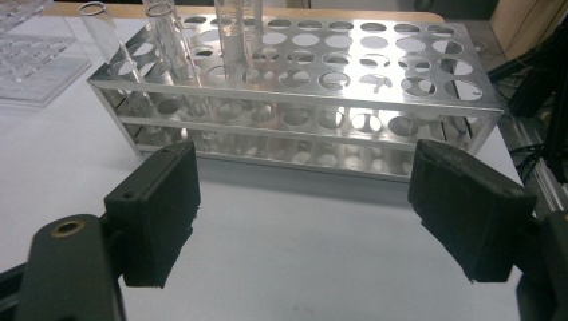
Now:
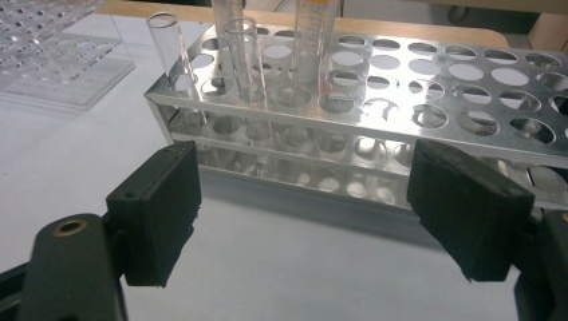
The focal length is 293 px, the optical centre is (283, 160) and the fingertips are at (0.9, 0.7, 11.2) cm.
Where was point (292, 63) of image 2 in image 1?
[222, 44]
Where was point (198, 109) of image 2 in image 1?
[143, 91]
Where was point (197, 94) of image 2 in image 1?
[137, 77]
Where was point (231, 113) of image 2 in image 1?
[170, 91]
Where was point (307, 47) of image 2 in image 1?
[231, 29]
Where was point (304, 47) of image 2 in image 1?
[229, 29]
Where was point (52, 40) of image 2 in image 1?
[6, 42]
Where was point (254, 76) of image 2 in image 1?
[182, 55]
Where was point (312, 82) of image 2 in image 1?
[240, 59]
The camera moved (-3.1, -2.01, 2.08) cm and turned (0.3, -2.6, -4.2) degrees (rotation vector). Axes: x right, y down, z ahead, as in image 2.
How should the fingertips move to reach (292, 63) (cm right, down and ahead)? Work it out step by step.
In image 1: (222, 44)
Lens distortion: small
Without the rotation = (222, 44) rotated by (-0.3, 2.6, 4.2) degrees = (244, 43)
Shift in x = 244 - 292 = -48 px
Pixels from centre = 244 - 283 = -39 px
Depth = (focal length * move right - pixels from centre * move ahead) / shift = (293 * (-3.1) - (-39) * 2.08) / (-48) = (-908.3 - (-81.12)) / (-48) = -827.18 / (-48) = 17.2 cm
Right of the camera = (x - centre x) * depth / focal length = (292 - 283) * 17.2 / 293 = 0.5 cm
Down from the camera = (y - centre y) * depth / focal length = (63 - 160) * 17.2 / 293 = -5.7 cm
Offset = (right, down, depth) - fingertips = (0.5, -5.7, 17.2) - (0.9, 0.7, 11.2) = (-0.4, -6.4, 6.0) cm
Between the fingers? no
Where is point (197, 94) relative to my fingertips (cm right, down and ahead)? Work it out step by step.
In image 1: (137, 77)
Lens distortion: small
Without the rotation = (137, 77) rotated by (-0.3, 2.6, 4.2) degrees = (160, 71)
Shift in x = 160 - 197 = -37 px
Pixels from centre = 160 - 283 = -123 px
Depth = (focal length * move right - pixels from centre * move ahead) / shift = (293 * (-3.1) - (-123) * 2.08) / (-37) = (-908.3 - (-255.84)) / (-37) = -652.46 / (-37) = 17.6 cm
Right of the camera = (x - centre x) * depth / focal length = (197 - 283) * 17.6 / 293 = -5.2 cm
Down from the camera = (y - centre y) * depth / focal length = (94 - 160) * 17.6 / 293 = -4.0 cm
Offset = (right, down, depth) - fingertips = (-5.2, -4.0, 17.6) - (0.9, 0.7, 11.2) = (-6.1, -4.7, 6.4) cm
Between the fingers? no
